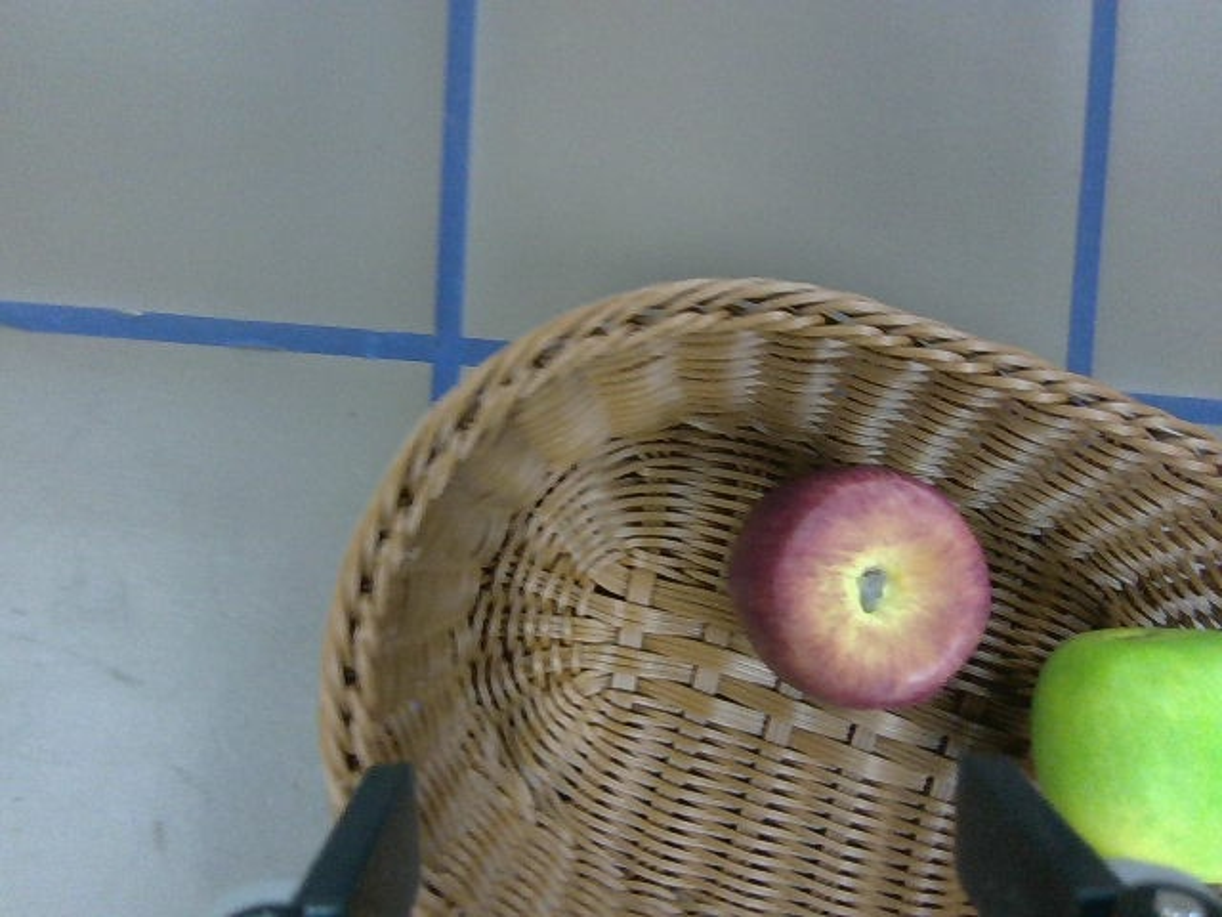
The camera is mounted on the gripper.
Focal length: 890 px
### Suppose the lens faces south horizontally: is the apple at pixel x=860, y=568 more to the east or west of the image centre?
west

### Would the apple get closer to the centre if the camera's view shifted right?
yes

